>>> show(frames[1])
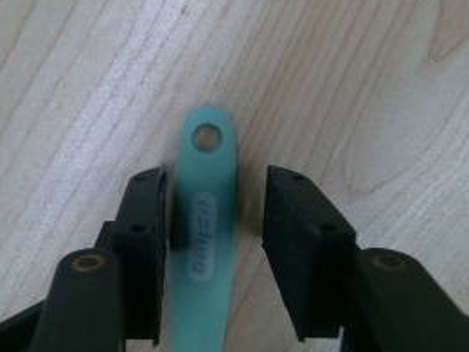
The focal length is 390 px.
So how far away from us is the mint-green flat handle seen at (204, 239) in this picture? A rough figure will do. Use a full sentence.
From the viewpoint of this photo, the mint-green flat handle seen at (204, 239) is 10 centimetres away.
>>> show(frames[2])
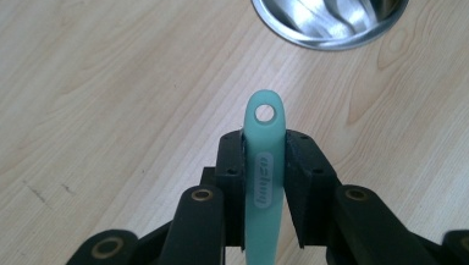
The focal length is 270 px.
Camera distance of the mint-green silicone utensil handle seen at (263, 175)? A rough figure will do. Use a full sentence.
The distance from the camera to the mint-green silicone utensil handle seen at (263, 175) is 10 centimetres.
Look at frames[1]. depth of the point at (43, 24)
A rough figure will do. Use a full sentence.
The point at (43, 24) appears at a camera distance of 10 centimetres.
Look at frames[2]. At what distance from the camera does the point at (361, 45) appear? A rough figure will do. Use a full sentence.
The range from the camera to the point at (361, 45) is 23 centimetres.
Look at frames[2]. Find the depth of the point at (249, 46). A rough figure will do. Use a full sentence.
The estimated depth of the point at (249, 46) from the camera is 24 centimetres.
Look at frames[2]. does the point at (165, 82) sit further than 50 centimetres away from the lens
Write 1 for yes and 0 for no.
0
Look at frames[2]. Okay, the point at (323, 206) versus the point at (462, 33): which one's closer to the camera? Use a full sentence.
Of the point at (462, 33) and the point at (323, 206), the one nearer the lens is the point at (323, 206).
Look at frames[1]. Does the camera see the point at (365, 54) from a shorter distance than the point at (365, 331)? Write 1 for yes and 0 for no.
0
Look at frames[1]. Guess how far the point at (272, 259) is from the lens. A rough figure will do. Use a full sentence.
The point at (272, 259) has a depth from the camera of 9 centimetres.
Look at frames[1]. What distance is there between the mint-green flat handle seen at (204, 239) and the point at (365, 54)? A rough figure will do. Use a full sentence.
The real-world distance between the mint-green flat handle seen at (204, 239) and the point at (365, 54) is approximately 7 centimetres.
